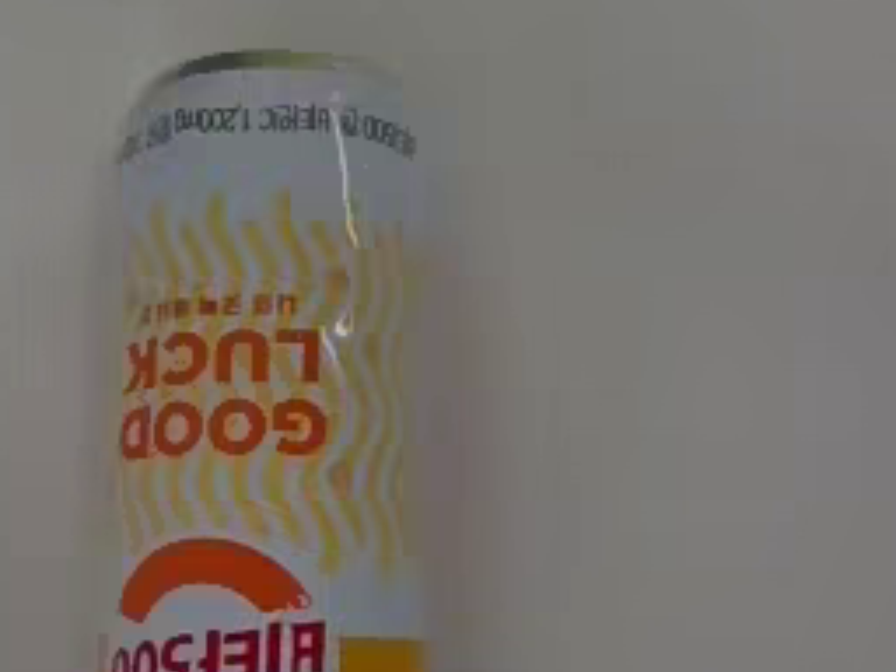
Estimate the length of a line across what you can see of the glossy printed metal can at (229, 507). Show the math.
True size: about 4.5 cm
Edges: (117, 507), (418, 507)
Apparent size = 418 - 117 = 301 px
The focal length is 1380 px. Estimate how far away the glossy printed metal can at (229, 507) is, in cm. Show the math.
Distance = focal length * true size / apparent size = 1380 * 4.5 / 301 = 20.6 cm
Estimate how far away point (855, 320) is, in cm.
22.6
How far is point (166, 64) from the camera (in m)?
0.256
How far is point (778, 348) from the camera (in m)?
0.228
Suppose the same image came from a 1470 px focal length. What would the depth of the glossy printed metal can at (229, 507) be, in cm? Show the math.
Distance = focal length * true size / apparent size = 1470 * 4.5 / 301 = 22.0 cm
